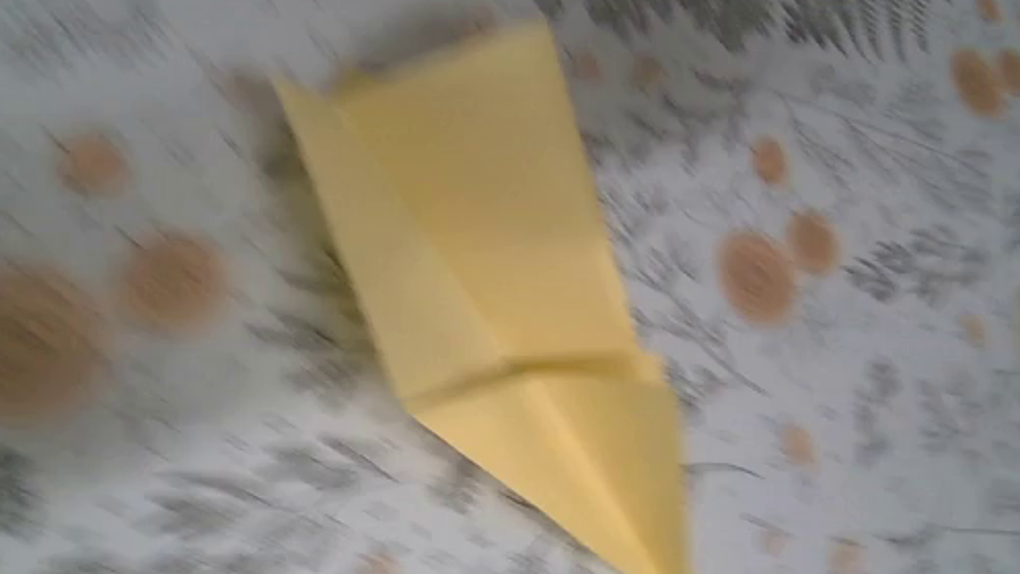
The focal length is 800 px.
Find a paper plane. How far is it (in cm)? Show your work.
Location: (494, 315)
Edges: (390, 382), (626, 302)
Apparent size = √((626 - 390)² + (382 - 302)²) = 249 px
True size ≈ 7.6 cm
Distance from the camera = focal length · true size / apparent size = 800 · 7.6 / 249 = 24.4 cm
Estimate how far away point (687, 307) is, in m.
0.296
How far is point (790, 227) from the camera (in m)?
0.330
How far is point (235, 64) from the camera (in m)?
0.238
